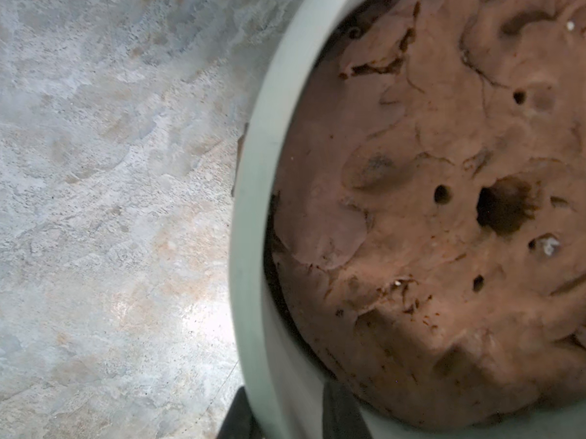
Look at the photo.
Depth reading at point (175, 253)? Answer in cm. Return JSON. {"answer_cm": 24.1}
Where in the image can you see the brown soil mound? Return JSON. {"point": [463, 200]}
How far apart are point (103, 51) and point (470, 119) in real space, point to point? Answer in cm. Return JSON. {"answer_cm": 22.1}
